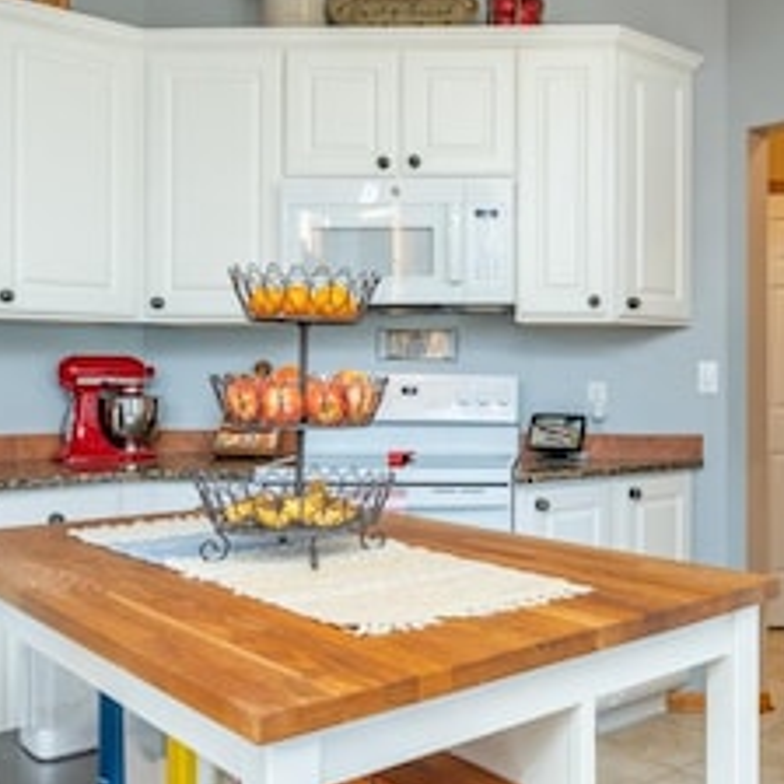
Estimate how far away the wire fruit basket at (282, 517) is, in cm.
152.2
